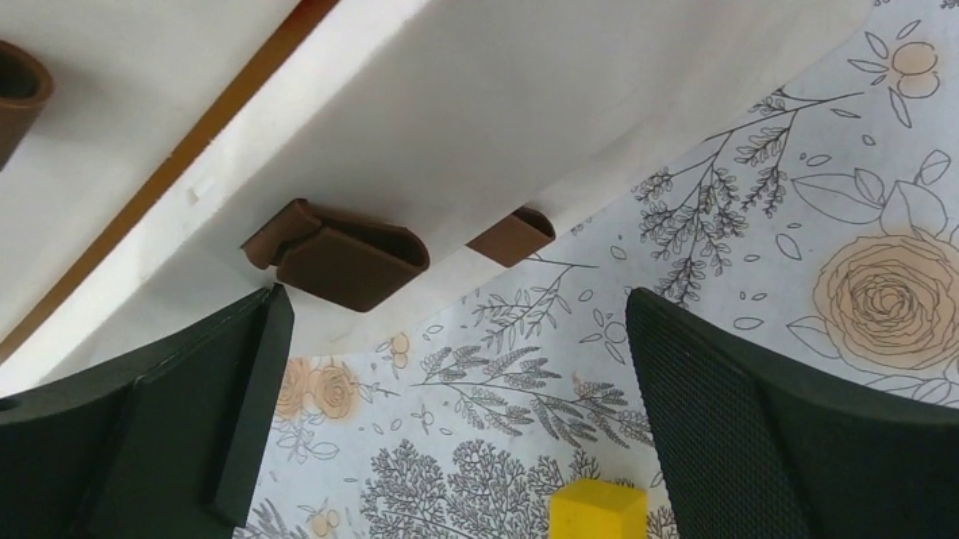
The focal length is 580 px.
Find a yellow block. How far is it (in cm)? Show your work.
Position in the image: (597, 511)
Endpoints: (550, 509), (646, 509)
Size in pixels = 646 - 550 = 96 px
True size ≈ 3.2 cm
Distance = focal length · true size / size in pixels = 580 · 3.2 / 96 = 19.3 cm
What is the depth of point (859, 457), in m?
0.06
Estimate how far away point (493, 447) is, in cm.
23.8
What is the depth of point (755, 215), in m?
0.19
